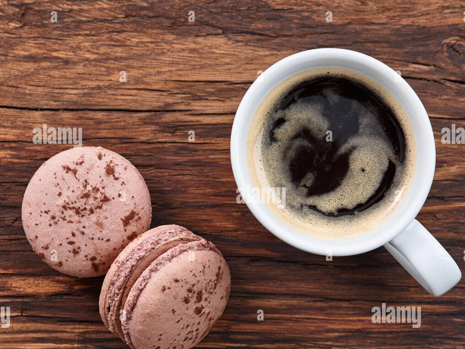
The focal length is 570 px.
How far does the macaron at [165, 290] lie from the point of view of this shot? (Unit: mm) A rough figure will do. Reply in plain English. From where the picture was taken, the macaron at [165, 290] is about 198 mm away.
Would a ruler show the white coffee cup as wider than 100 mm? nope
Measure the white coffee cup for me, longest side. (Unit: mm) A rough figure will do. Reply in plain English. Measured along its longest side, the white coffee cup is about 92 mm.
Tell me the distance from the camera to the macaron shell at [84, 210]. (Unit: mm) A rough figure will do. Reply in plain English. In camera coordinates, the macaron shell at [84, 210] has a depth of 205 mm.
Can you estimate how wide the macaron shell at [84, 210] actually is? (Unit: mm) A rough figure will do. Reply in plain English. The width of the macaron shell at [84, 210] is 47 mm.
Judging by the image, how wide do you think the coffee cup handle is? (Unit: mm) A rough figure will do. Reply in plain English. The estimated width of the coffee cup handle is 14 mm.
